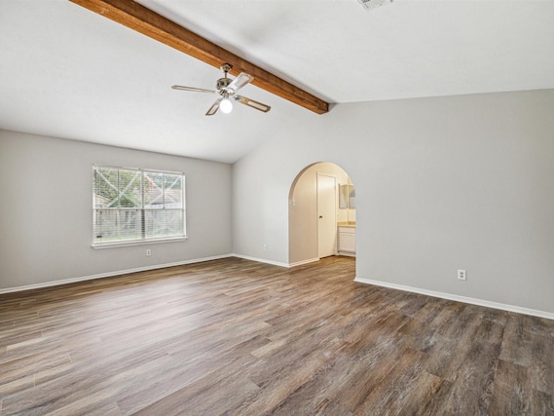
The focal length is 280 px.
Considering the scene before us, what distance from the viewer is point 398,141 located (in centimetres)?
431

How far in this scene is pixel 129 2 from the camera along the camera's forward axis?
7.61 feet

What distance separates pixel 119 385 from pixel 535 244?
4.42 metres

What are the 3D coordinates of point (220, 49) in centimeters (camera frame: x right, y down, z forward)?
(-63, -175, 307)

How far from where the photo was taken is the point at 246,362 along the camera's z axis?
225 centimetres

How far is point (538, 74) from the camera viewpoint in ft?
9.98

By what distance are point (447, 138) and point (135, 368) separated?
4424 millimetres

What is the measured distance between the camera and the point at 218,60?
121 inches

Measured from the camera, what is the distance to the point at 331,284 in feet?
14.8

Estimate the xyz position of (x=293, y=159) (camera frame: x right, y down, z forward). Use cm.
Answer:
(32, -98, 564)

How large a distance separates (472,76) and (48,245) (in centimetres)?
633

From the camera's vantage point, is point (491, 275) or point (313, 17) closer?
point (313, 17)

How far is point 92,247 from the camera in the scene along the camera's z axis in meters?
4.82

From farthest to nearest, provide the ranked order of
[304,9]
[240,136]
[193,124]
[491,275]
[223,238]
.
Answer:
1. [223,238]
2. [240,136]
3. [193,124]
4. [491,275]
5. [304,9]

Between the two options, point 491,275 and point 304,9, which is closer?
point 304,9

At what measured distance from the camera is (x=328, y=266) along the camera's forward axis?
5.92 metres

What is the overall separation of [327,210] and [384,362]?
16.1ft

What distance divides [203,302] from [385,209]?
303 cm

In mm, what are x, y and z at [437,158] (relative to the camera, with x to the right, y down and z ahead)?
(2218, -688, 3985)

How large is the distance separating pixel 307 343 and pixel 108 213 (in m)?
4.33

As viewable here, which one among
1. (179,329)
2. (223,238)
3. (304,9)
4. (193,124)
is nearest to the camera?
(304,9)

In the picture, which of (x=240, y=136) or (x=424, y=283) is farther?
(x=240, y=136)

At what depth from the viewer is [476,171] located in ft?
12.2
